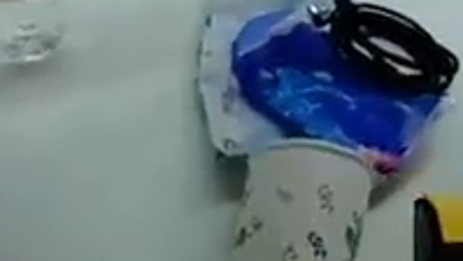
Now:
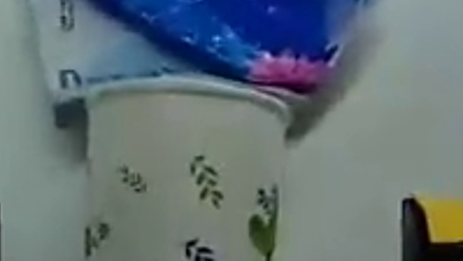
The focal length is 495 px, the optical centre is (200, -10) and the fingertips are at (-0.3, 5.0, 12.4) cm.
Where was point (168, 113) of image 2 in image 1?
[308, 158]
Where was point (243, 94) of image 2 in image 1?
[352, 153]
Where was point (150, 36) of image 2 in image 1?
[284, 125]
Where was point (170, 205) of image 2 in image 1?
[302, 209]
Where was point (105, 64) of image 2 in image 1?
[255, 138]
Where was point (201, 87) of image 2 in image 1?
[325, 146]
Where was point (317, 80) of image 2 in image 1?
[393, 166]
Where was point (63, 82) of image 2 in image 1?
[226, 146]
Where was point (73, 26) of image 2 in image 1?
[232, 112]
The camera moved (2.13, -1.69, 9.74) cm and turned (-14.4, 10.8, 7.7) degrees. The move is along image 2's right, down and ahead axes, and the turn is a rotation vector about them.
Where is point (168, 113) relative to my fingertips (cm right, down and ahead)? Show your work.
Match in image 1: (308, 158)
Lens distortion: too large to triangulate
Depth by eye ≈ 13.0 cm
Right of the camera = (x - centre x) · depth / focal length = (168 - 200) · 13.0 / 495 = -0.8 cm
Down from the camera = (y - centre y) · depth / focal length = (113 - (-10)) · 13.0 / 495 = 3.2 cm
Offset = (right, down, depth) - fingertips = (-0.8, 3.2, 13.0) - (-0.3, 5.0, 12.4) = (-0.5, -1.8, 0.6) cm
Between the fingers? maybe
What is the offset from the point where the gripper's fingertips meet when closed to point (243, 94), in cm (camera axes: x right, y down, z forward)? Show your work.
Match in image 1: (352, 153)
Lens distortion: too large to triangulate
Depth by eye ≈ 13.7 cm
Right of the camera = (x - centre x) · depth / focal length = (243 - 200) · 13.7 / 495 = 1.2 cm
Down from the camera = (y - centre y) · depth / focal length = (94 - (-10)) · 13.7 / 495 = 2.9 cm
Offset = (right, down, depth) - fingertips = (1.2, 2.9, 13.7) - (-0.3, 5.0, 12.4) = (1.5, -2.1, 1.3) cm
Between the fingers? no
